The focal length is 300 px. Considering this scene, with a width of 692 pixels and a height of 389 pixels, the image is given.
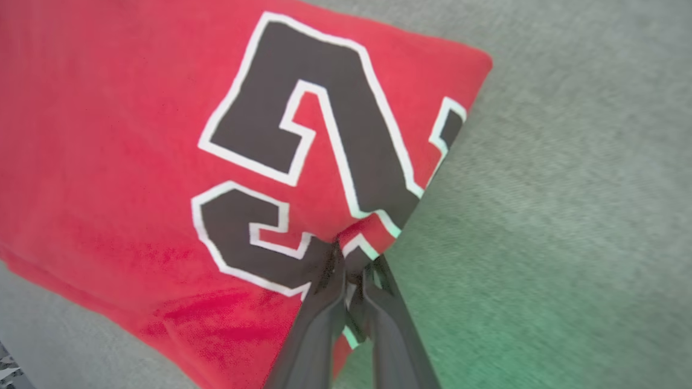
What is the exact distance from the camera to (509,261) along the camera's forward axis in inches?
3.83

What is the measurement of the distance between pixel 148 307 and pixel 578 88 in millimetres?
179

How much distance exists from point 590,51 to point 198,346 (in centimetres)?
17.8

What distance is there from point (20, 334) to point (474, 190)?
23.6cm

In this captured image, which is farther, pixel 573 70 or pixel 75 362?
pixel 75 362

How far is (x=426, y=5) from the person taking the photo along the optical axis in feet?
0.37

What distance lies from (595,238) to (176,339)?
0.500ft

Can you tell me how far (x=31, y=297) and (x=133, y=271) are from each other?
8.7cm

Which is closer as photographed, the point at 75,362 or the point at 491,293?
the point at 491,293

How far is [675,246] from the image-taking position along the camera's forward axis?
89 mm

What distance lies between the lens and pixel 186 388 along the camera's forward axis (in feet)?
0.40

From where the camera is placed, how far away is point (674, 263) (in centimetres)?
8.8

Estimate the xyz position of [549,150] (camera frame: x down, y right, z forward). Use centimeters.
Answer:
(-1.5, 6.8, 9.9)

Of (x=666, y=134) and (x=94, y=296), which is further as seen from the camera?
(x=94, y=296)

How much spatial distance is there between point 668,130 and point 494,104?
5.7 cm

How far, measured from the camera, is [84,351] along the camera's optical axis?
0.14m

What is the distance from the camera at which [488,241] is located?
0.325 ft

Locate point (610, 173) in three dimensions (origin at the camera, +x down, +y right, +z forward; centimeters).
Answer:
(-0.7, 8.7, 9.5)

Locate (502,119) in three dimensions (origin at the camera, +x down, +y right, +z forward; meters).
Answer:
(-0.026, 0.054, 0.103)

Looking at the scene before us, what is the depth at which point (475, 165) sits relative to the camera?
10.2cm

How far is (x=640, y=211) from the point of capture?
9.2cm
